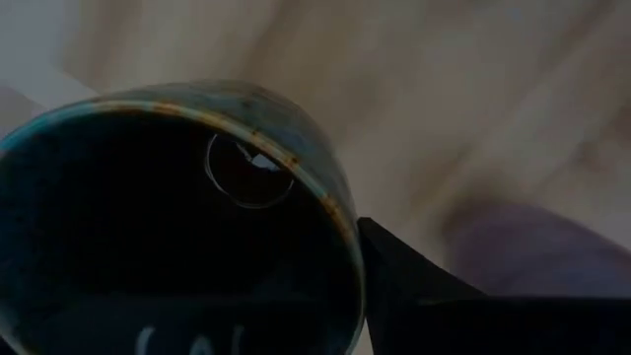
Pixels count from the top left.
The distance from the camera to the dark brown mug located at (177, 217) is 15.1 cm.
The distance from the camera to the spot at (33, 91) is 19.0 cm.
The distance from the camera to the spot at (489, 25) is 16.1 cm.
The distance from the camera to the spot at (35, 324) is 8.7 cm.
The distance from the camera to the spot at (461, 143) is 18.4 cm.
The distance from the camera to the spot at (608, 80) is 16.7 cm.
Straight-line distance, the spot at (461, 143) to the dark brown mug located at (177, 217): 15.8 cm.
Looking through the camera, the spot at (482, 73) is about 17.0 cm away.
